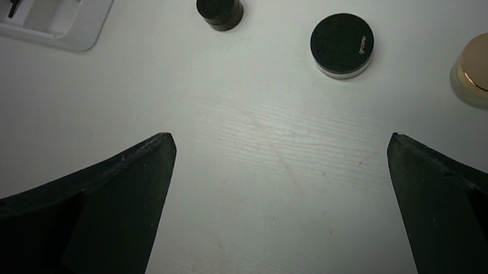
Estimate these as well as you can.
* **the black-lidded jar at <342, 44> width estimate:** 6 centimetres
